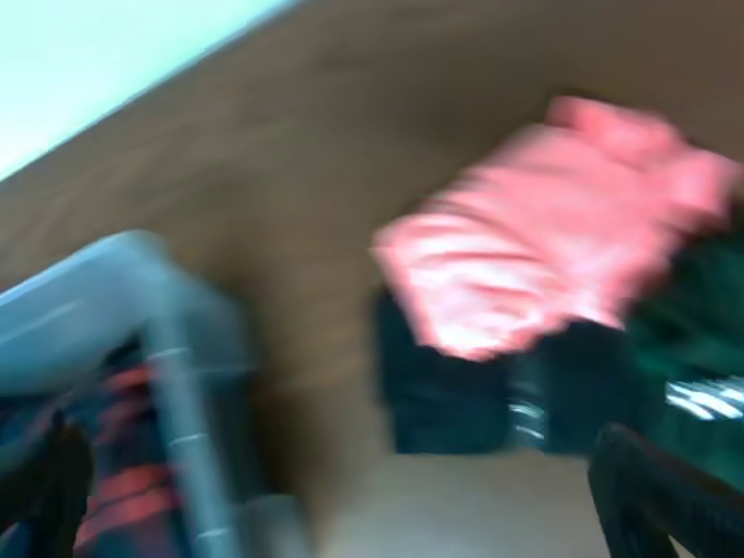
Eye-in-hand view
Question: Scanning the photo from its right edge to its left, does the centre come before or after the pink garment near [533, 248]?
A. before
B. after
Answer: B.

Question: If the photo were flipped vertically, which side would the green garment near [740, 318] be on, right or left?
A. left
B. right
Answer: B.

